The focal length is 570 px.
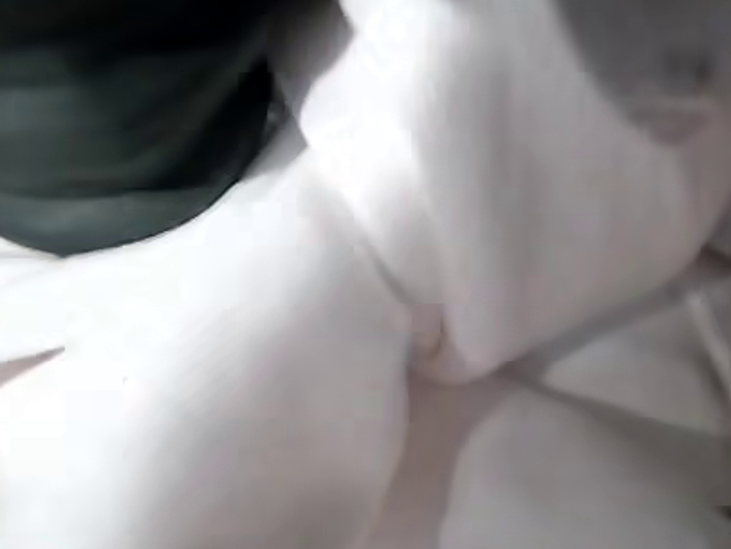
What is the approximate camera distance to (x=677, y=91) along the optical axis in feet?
0.256

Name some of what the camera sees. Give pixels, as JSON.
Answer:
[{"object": "white cloth", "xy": [320, 383]}]

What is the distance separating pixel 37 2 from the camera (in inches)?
2.85

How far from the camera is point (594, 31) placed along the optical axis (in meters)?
0.075

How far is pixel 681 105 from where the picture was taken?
0.254ft
